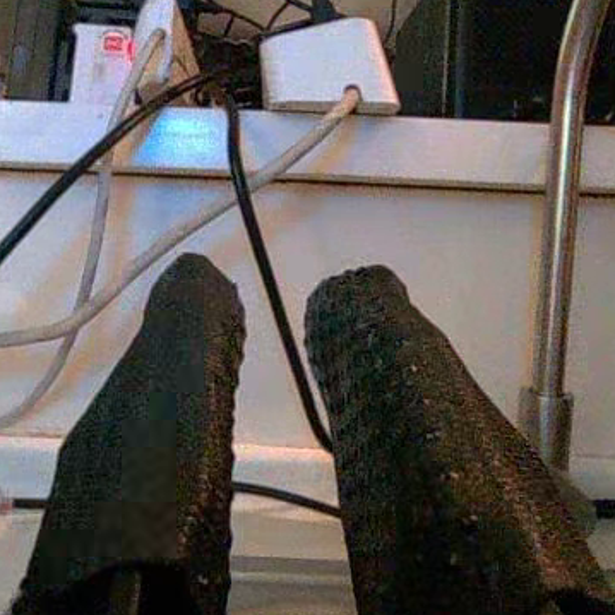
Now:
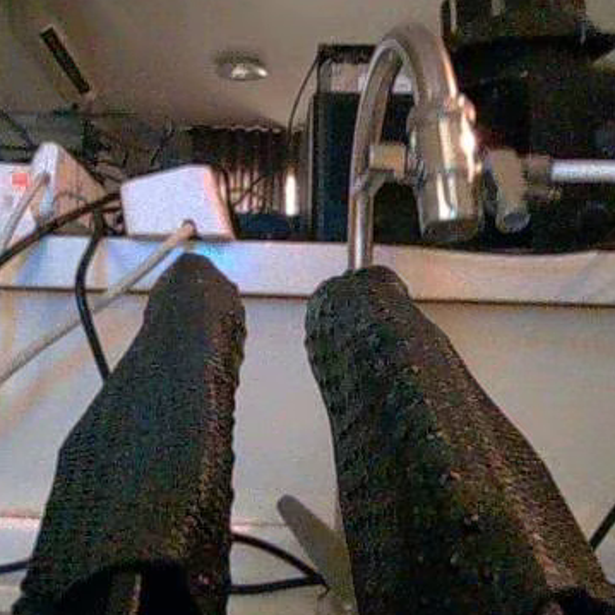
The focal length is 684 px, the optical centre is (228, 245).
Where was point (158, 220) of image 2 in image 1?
[311, 86]
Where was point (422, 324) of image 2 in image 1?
on the gripper
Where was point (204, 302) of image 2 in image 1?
on the gripper
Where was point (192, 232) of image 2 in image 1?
[356, 102]
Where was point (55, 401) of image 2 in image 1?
hidden
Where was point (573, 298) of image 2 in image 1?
out of view
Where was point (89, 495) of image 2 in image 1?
on the gripper
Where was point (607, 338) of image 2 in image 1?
out of view
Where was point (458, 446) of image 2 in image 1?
on the gripper
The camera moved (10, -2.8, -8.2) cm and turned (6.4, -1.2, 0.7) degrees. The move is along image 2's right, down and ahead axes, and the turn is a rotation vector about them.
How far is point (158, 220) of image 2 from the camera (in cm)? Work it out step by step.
Same point in image 1: (311, 86)
Lens distortion: small
With the camera's turn undone = (311, 86) rotated by (-6.4, 1.2, -0.7) degrees = (322, 163)
Disparity in x = 322 − 158 = 164 px
Pixels from centre = 322 − 228 = 94 px
Depth = (focal length × move right − pixels from centre × move ahead) / disparity = (684 × 10 − 94 × (-8.2)) / 164 = (6840 − (-770.8)) / 164 = 7610.8 / 164 = 46.4 cm
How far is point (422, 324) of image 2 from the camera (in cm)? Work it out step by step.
Same point in image 1: it moves with the camera, so can't triangulate
Estimated depth ≈ 8.3 cm
